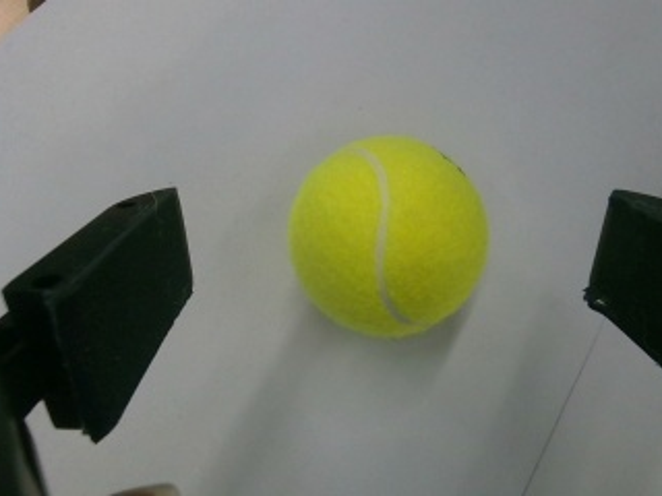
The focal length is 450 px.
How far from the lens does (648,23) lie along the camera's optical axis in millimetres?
229

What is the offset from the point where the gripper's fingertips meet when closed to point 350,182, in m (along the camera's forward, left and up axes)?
(0.020, 0.007, 0.014)

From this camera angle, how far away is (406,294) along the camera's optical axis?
0.410 feet

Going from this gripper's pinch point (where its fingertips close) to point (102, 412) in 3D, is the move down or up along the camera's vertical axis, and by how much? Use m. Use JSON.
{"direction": "down", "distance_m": 0.030}

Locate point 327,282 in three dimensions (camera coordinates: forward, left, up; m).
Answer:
(0.131, 0.001, -0.010)

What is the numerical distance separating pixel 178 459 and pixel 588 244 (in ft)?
0.601

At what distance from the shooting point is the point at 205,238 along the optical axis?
188mm

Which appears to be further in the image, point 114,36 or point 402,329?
point 114,36

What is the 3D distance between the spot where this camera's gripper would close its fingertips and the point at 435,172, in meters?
0.033

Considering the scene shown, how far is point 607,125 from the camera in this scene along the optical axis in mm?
207

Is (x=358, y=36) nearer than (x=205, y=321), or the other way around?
(x=205, y=321)

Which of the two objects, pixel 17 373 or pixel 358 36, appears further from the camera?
pixel 358 36

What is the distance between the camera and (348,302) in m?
0.132

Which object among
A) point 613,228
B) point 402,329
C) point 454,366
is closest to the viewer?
point 613,228

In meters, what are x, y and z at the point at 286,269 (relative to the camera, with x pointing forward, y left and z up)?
(0.183, 0.017, -0.009)

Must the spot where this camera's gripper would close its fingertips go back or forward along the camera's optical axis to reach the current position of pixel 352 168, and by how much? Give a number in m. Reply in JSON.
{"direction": "forward", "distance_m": 0.022}

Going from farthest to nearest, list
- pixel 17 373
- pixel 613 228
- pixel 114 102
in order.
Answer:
pixel 114 102, pixel 613 228, pixel 17 373

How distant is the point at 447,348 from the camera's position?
0.566 feet

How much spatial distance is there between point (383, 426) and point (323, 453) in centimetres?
2.3

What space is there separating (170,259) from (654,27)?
27.5 centimetres

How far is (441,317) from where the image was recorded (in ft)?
0.452

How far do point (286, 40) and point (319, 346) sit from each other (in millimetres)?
150

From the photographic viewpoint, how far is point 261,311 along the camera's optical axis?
0.583ft

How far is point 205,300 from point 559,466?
147mm

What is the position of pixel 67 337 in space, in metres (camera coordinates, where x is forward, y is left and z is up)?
(0.064, 0.036, -0.012)

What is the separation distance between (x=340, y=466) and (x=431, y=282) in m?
0.080

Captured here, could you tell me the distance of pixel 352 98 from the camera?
0.211 metres
